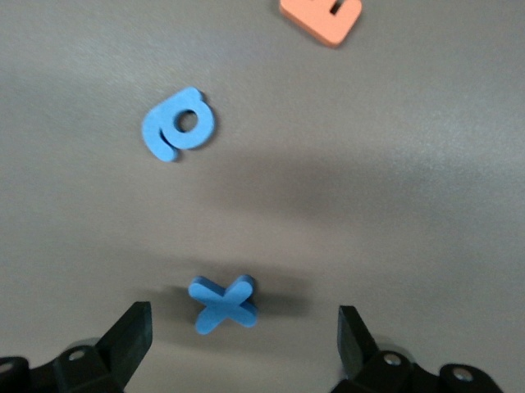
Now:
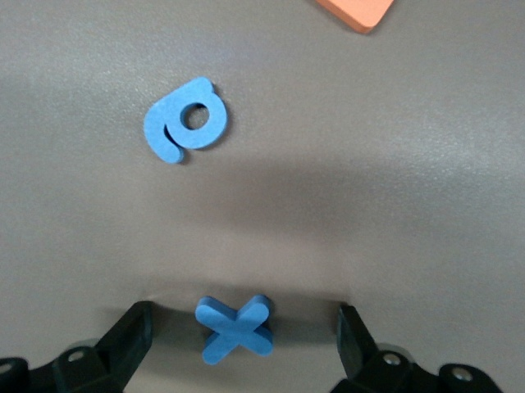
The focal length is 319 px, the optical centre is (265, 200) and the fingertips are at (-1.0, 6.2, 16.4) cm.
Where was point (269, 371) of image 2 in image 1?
[254, 340]
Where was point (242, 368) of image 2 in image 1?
[230, 337]
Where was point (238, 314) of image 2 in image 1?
[226, 291]
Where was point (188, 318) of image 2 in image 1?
[183, 293]
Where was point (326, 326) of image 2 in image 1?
[304, 301]
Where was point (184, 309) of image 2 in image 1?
[179, 285]
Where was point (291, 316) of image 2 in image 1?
[274, 292]
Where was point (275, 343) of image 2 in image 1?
[258, 316]
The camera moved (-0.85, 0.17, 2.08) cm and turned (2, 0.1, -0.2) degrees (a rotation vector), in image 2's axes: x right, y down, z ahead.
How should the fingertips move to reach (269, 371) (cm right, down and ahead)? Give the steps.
Match in image 1: (254, 340)
Lens distortion: small
With the camera's turn undone = (254, 340) rotated by (-2, -0.1, 0.2) degrees = (253, 353)
Disparity in y = 353 - 371 = -18 px
Pixels from centre = 353 - 200 = 153 px
Depth = (focal length * move down - pixels from centre * move ahead) / disparity = (319 * 0.17 - 153 * 2.08) / (-18) = (54.23 - 318.24) / (-18) = -264.01 / (-18) = 14.7 cm
Right of the camera = (x - centre x) * depth / focal length = (269 - 265) * 14.7 / 319 = 0.2 cm
Down from the camera = (y - centre y) * depth / focal length = (371 - 200) * 14.7 / 319 = 7.9 cm
From the fingertips = (right, down, depth) - fingertips = (0.2, 7.9, 14.7) - (-1.0, 6.2, 16.4) = (1.2, 1.7, -1.7) cm
Is that point where the fingertips would close? maybe
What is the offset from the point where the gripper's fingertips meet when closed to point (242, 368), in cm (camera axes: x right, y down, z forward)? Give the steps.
Match in image 1: (230, 337)
Lens distortion: small
With the camera's turn undone = (230, 337) rotated by (-2, -0.1, 0.2) degrees = (228, 350)
Disparity in y = 350 - 368 = -18 px
Pixels from centre = 350 - 200 = 150 px
Depth = (focal length * move down - pixels from centre * move ahead) / disparity = (319 * 0.17 - 150 * 2.08) / (-18) = (54.23 - 312) / (-18) = -257.77 / (-18) = 14.3 cm
Right of the camera = (x - centre x) * depth / focal length = (242 - 265) * 14.3 / 319 = -1.0 cm
Down from the camera = (y - centre y) * depth / focal length = (368 - 200) * 14.3 / 319 = 7.5 cm
From the fingertips = (right, down, depth) - fingertips = (-1.0, 7.5, 14.3) - (-1.0, 6.2, 16.4) = (0.0, 1.3, -2.1) cm
Is that point where the fingertips would close? maybe
